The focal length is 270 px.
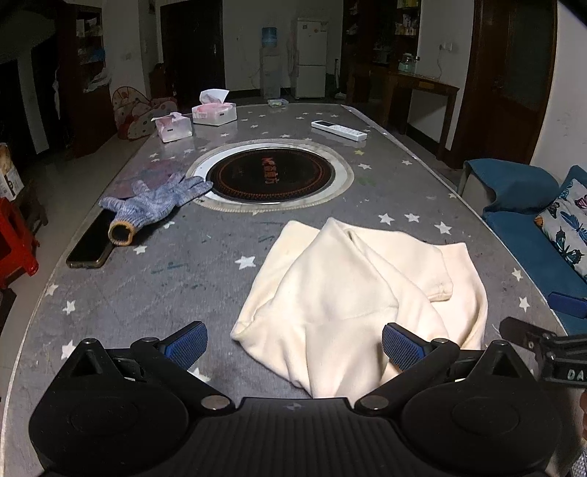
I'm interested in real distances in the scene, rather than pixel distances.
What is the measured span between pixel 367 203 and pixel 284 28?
470.3cm

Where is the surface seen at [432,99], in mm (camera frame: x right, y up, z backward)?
(1367, 1572, -2125)

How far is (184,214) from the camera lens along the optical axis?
0.377 meters

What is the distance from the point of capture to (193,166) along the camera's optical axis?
50.3cm

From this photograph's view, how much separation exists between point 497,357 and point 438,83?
250.5cm

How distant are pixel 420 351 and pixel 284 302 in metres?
0.140

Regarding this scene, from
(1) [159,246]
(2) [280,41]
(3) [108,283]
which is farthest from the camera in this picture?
(2) [280,41]

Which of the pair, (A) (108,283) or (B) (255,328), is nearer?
(B) (255,328)

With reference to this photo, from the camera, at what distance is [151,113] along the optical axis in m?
2.596

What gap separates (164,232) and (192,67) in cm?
468.2

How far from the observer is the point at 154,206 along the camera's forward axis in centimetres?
36.9

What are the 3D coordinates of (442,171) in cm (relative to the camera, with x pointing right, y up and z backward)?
(131.1, 77.5, -209.2)

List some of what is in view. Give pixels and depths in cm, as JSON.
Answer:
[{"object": "round inset hob", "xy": [270, 176], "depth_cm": 46.8}, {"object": "worktop", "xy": [183, 279], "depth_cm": 28.5}, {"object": "cream garment", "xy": [360, 294], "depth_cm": 19.4}]

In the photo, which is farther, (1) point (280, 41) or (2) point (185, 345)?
(1) point (280, 41)

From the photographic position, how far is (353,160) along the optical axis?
20.40 inches

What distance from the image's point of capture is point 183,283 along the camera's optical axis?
11.08 inches

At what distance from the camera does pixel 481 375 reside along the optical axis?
61mm

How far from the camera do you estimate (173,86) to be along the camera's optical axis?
3508 mm
